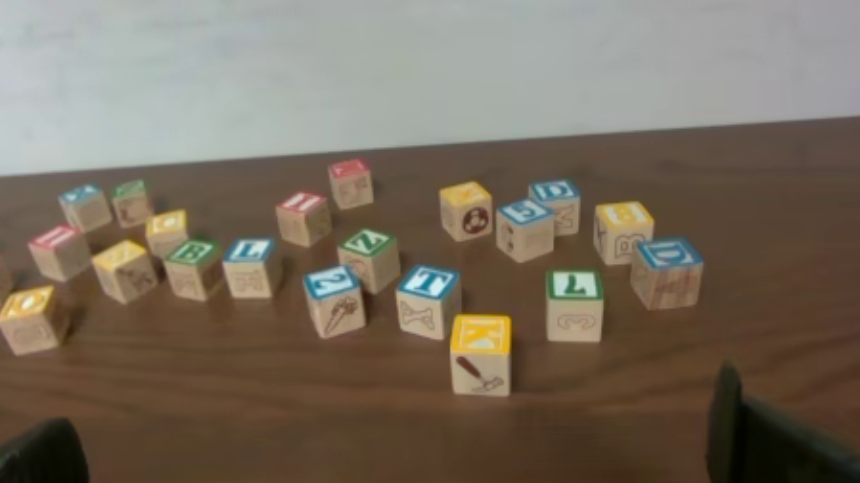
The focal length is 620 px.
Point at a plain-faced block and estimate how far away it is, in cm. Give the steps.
Pixel: (667, 267)
Edge pixels: (664, 240), (670, 307)
Size in pixels = √((670 − 664)² + (307 − 240)²) = 67 px
Actual size ≈ 3.9 cm
Distance = focal length × actual size ÷ size in pixels = 620 × 3.9 ÷ 67 = 36.1 cm
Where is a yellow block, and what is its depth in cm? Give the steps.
Pixel: (479, 330)
Edge pixels: (453, 332), (510, 336)
Size in pixels = √((510 − 453)² + (336 − 332)²) = 57 px
Actual size ≈ 2.9 cm
Distance = focal length × actual size ÷ size in pixels = 620 × 2.9 ÷ 57 = 31.5 cm
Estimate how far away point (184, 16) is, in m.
0.58
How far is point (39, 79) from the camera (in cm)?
62.3
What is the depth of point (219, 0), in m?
0.56
